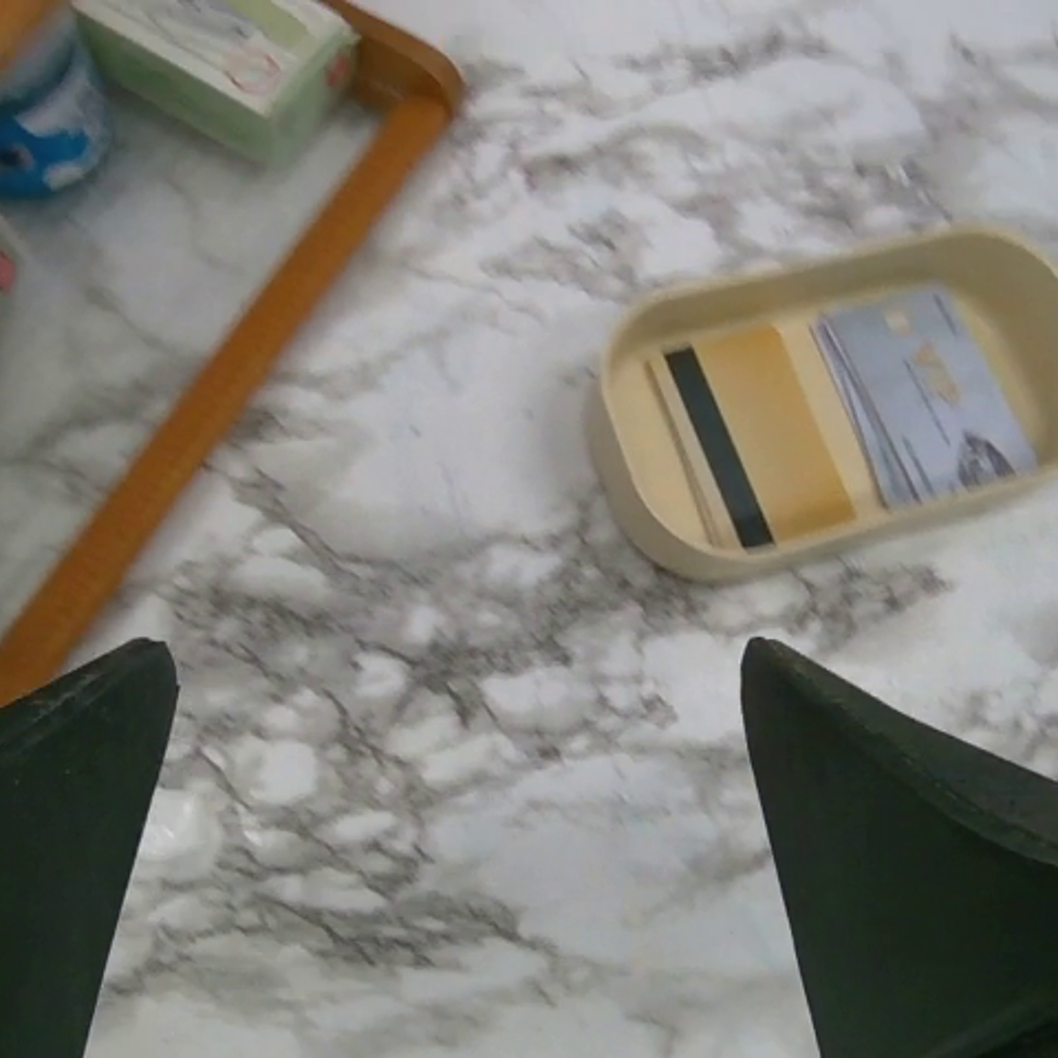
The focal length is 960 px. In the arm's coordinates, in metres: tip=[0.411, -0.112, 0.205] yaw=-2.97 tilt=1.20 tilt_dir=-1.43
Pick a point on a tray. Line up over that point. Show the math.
Tray: pixel (1026, 320)
Where the gripper would land: (425, 772)
Gap right in the image ≈ 0.231 m
Gap up in the image ≈ 0.171 m
Image right, in the arm's axes = (cos(yaw), sin(yaw)) = (cos(-2.97), sin(-2.97)) = (-0.985, -0.171)
Image up, in the arm's axes = (-sin(yaw), cos(yaw)) = (0.171, -0.985)
Move = gap right * image right + gap up * image up = 0.231 * (-0.985, -0.171) + 0.171 * (0.171, -0.985) = (-0.198, -0.208) m
Goal = tip + move = (0.411, -0.112) + (-0.198, -0.208) = (0.213, -0.320) m
Length of the move = sqrt((-0.198)^2 + (-0.208)^2) = 0.287 m
Already lined up (within 0.02 m)? 0.287 >= 0.02, so no
